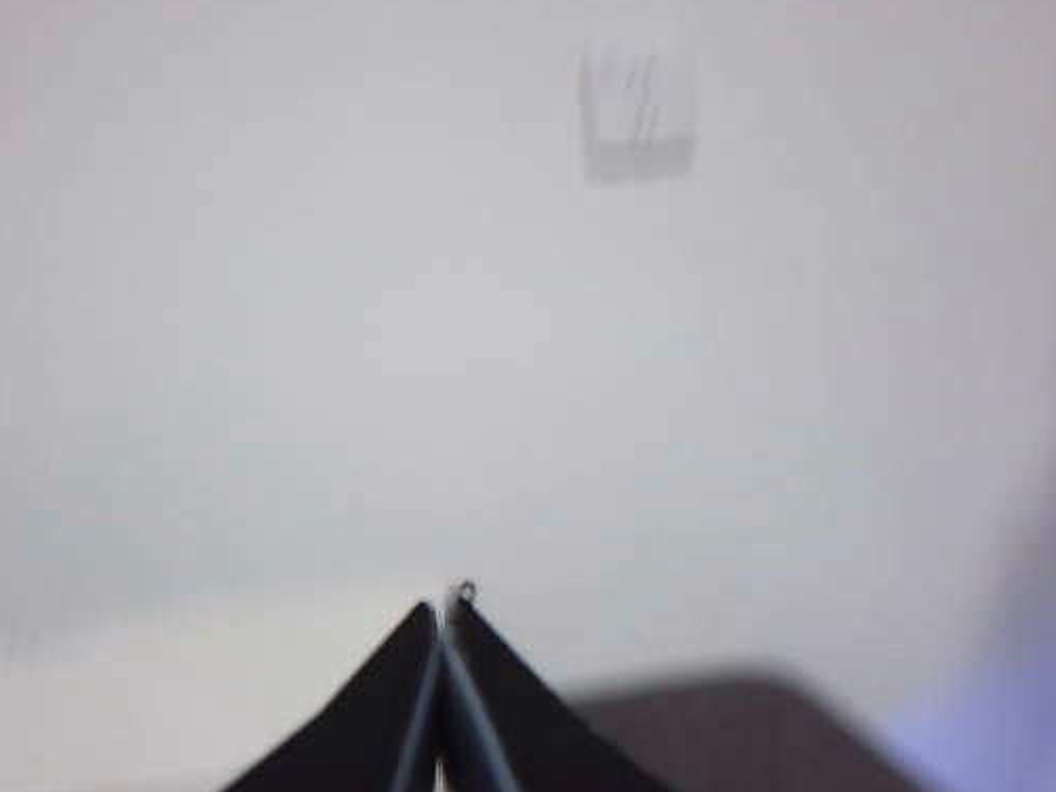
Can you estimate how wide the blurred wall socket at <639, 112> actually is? Around 9.0 centimeters across.
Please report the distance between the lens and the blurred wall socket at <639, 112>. The camera is 74.4 centimeters from the blurred wall socket at <639, 112>.
